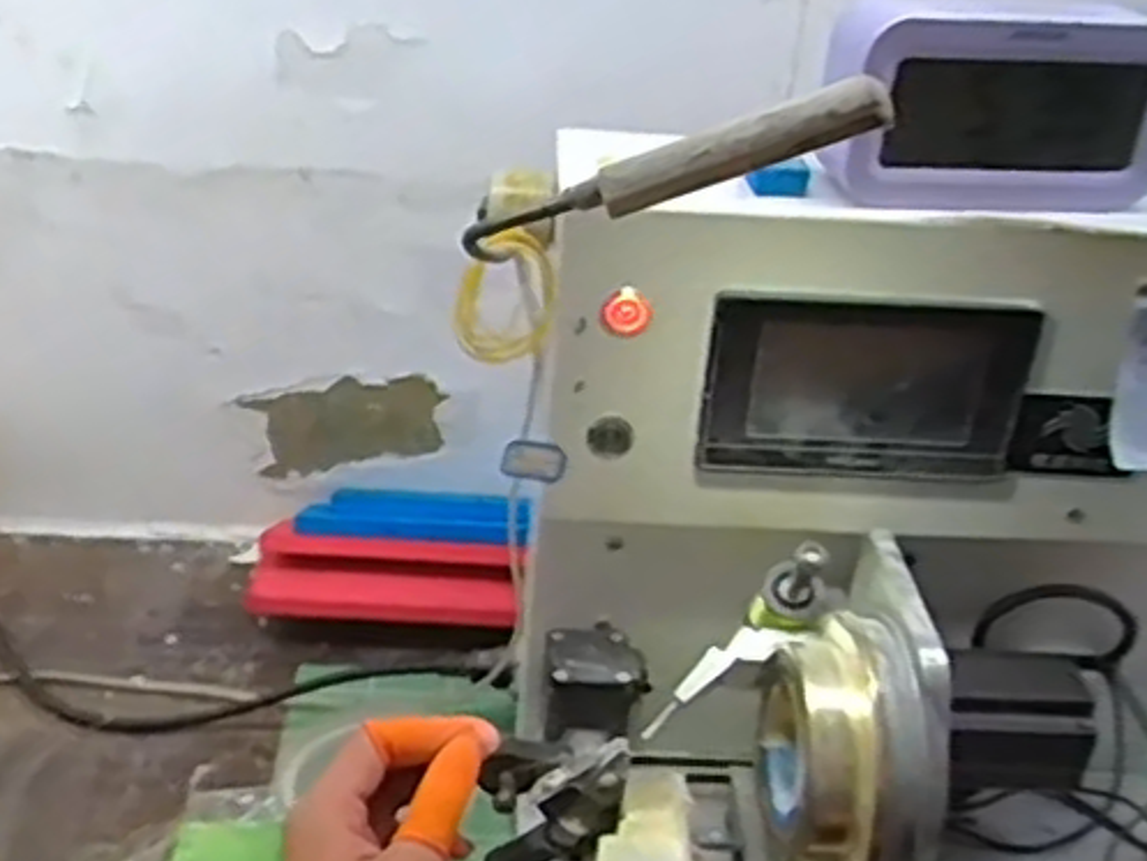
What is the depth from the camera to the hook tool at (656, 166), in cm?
42.2
